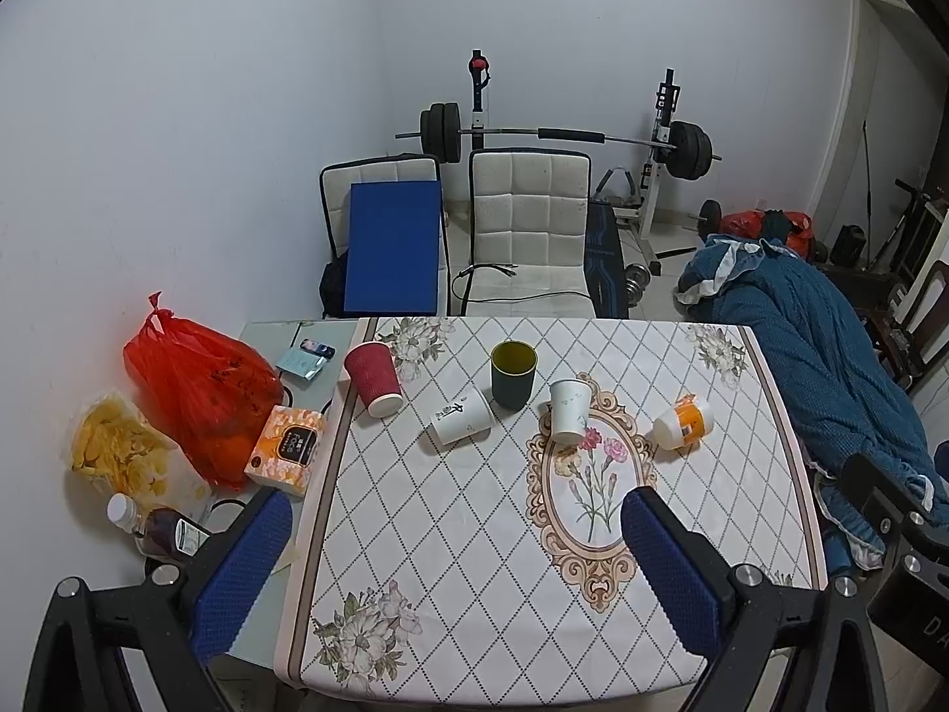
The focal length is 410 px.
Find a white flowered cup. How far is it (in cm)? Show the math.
Position in the image: (567, 410)
Edge pixels: (565, 446), (572, 379)
Apparent size = √((572 − 565)² + (446 − 379)²) = 67 px
True size ≈ 10.5 cm
Depth = focal length × true size / apparent size = 410 × 10.5 / 67 = 64.3 cm
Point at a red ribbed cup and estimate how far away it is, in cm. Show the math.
Position in the image: (372, 380)
Edge pixels: (361, 344), (391, 416)
Apparent size = √((391 − 361)² + (416 − 344)²) = 78 px
True size ≈ 12.9 cm
Depth = focal length × true size / apparent size = 410 × 12.9 / 78 = 67.8 cm
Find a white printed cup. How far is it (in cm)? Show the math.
Position in the image: (462, 416)
Edge pixels: (448, 405), (471, 437)
Apparent size = √((471 − 448)² + (437 − 405)²) = 39 px
True size ≈ 6.1 cm
Depth = focal length × true size / apparent size = 410 × 6.1 / 39 = 64.1 cm
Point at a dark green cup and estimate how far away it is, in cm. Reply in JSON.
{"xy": [512, 375], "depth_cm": 58.5}
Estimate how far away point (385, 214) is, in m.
1.193
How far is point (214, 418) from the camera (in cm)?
55.5
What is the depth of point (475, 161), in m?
1.148
